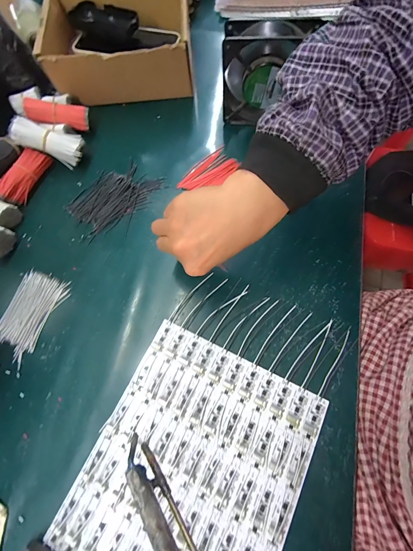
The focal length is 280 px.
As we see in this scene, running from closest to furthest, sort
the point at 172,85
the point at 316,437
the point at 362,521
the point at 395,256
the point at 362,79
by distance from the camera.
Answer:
1. the point at 362,79
2. the point at 316,437
3. the point at 362,521
4. the point at 172,85
5. the point at 395,256

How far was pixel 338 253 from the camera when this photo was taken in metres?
0.350

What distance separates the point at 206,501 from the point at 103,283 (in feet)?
0.849

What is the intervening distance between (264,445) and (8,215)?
424 mm

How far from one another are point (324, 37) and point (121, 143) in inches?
12.13

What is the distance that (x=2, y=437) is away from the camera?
292mm

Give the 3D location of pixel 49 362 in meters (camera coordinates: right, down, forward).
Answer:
(-0.182, 0.101, 0.322)

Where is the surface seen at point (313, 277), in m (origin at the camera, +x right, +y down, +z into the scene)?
(0.130, 0.002, 0.339)

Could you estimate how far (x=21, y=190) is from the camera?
1.292 ft

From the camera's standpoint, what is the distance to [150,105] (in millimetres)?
467

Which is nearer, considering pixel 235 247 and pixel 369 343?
pixel 235 247

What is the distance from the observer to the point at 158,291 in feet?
1.133

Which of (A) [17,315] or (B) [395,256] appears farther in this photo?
(B) [395,256]

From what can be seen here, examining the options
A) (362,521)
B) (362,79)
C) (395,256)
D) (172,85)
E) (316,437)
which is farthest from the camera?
(395,256)

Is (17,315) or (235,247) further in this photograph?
(17,315)

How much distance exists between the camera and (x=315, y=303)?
1.074 feet

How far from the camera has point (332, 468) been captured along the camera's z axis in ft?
0.884

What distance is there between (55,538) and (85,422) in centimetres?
9.5

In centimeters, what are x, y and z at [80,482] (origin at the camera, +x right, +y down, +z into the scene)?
(-12.3, 20.2, 27.2)

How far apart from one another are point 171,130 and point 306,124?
30.9 cm

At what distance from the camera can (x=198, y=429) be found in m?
0.286

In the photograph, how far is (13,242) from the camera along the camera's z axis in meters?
0.375

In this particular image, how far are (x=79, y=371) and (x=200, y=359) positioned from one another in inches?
5.54
